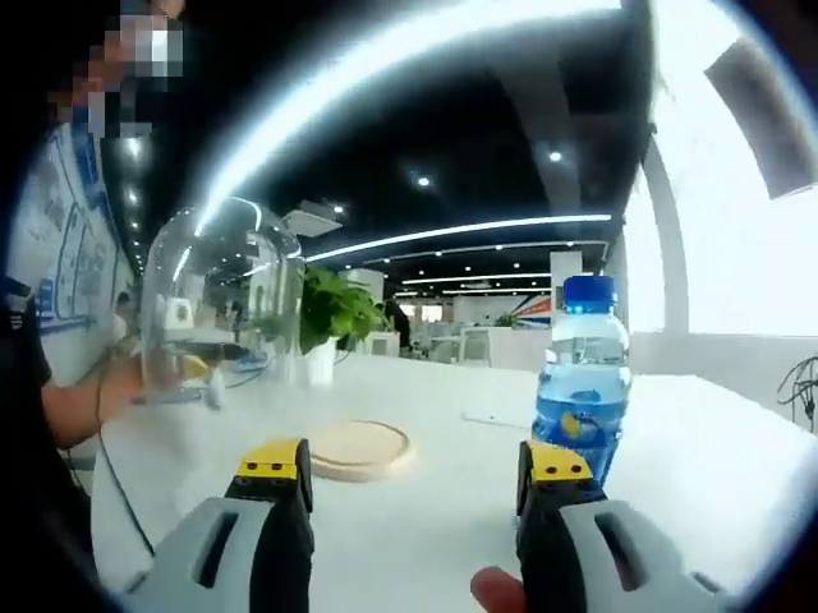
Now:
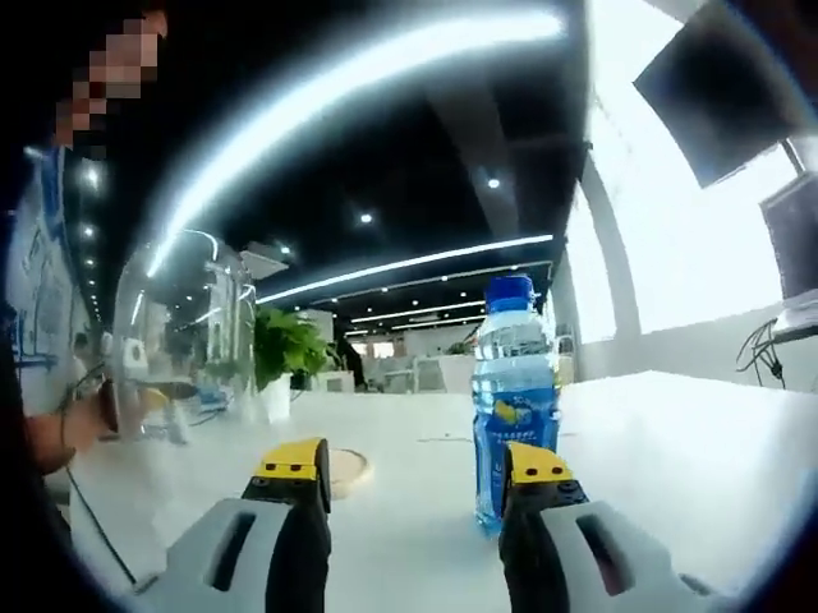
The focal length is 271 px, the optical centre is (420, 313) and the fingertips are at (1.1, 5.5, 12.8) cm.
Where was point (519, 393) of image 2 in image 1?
[588, 408]
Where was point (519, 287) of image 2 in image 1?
[600, 290]
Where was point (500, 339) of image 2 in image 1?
[585, 350]
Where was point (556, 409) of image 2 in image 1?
[620, 428]
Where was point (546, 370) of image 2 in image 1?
[616, 383]
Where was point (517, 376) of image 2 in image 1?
[585, 386]
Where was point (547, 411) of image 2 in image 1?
[611, 430]
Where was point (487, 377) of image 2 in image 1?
[554, 382]
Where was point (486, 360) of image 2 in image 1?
[558, 364]
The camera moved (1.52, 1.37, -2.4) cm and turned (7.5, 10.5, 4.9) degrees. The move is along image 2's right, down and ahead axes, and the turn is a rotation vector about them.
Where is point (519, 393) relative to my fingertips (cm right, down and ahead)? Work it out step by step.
In image 1: (588, 408)
Lens distortion: too large to triangulate
Estimated depth ≈ 16.4 cm
Right of the camera ≈ 6.5 cm
Down from the camera ≈ 5.3 cm
From the fingertips = (right, down, depth) − fingertips = (6.5, 5.3, 16.4) − (1.1, 5.5, 12.8) = (5.4, -0.2, 3.6) cm
Between the fingers? no
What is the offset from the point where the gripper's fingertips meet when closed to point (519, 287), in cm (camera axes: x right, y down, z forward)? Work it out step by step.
In image 1: (600, 290)
Lens distortion: too large to triangulate
Estimated depth ≈ 19.1 cm
Right of the camera ≈ 7.3 cm
Down from the camera ≈ -1.9 cm
From the fingertips = (right, down, depth) − fingertips = (7.3, -1.9, 19.1) − (1.1, 5.5, 12.8) = (6.2, -7.4, 6.3) cm
Between the fingers? no
